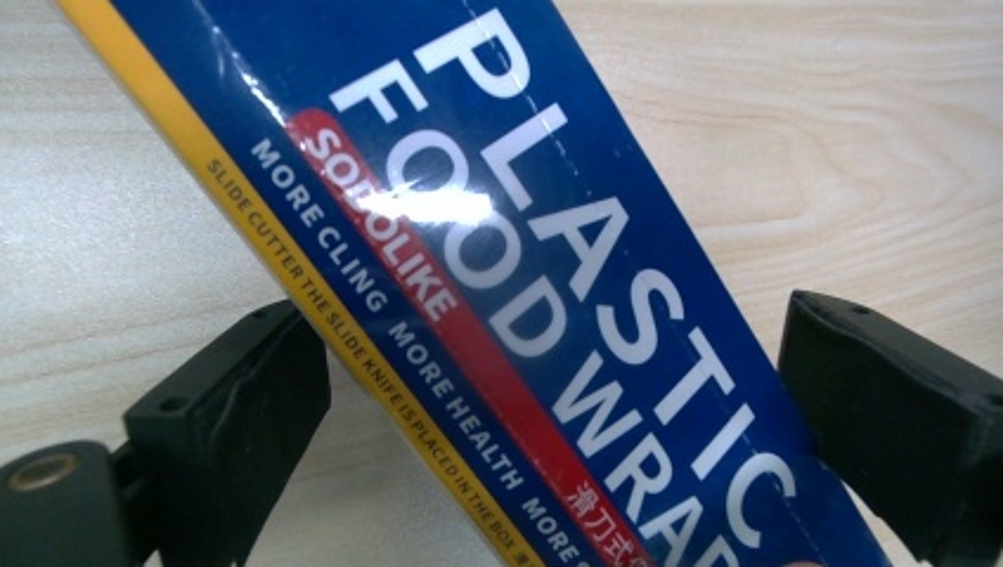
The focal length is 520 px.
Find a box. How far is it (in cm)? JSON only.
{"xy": [533, 284], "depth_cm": 6.5}
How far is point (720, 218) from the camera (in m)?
0.139
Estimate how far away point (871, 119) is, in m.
0.156
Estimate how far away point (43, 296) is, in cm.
9.5
